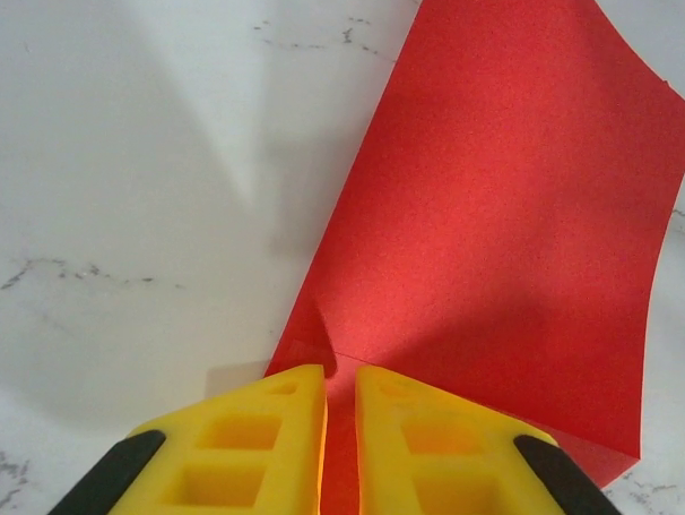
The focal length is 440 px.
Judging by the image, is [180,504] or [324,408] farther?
[324,408]

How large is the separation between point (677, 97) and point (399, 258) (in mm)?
103

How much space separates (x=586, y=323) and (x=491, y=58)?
0.072m

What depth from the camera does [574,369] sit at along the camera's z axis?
116mm

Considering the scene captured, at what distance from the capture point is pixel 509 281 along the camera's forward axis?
0.108 meters

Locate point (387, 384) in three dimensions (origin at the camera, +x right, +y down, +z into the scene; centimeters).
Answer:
(0.8, 2.3, 8.1)

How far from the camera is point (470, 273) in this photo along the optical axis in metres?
0.104

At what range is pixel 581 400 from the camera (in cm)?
11.6

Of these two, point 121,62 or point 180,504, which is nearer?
point 180,504

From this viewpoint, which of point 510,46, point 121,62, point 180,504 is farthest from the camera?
point 510,46

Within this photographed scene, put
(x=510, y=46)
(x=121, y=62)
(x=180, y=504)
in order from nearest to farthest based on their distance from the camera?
(x=180, y=504) < (x=121, y=62) < (x=510, y=46)

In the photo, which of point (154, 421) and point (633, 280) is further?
point (633, 280)

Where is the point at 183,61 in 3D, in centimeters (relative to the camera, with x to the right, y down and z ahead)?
(-3.1, -3.8, 8.4)

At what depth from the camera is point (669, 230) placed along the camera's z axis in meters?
0.132

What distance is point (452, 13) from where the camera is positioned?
103 millimetres

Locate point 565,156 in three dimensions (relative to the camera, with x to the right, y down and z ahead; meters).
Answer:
(0.058, -0.026, 0.114)

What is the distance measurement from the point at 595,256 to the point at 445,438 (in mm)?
75

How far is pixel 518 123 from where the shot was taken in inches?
4.28

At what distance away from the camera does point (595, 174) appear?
118 millimetres

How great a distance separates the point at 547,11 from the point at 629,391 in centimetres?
10.3

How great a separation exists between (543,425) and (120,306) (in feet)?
0.335

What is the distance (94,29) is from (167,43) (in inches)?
0.50

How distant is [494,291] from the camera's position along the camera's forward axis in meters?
0.107
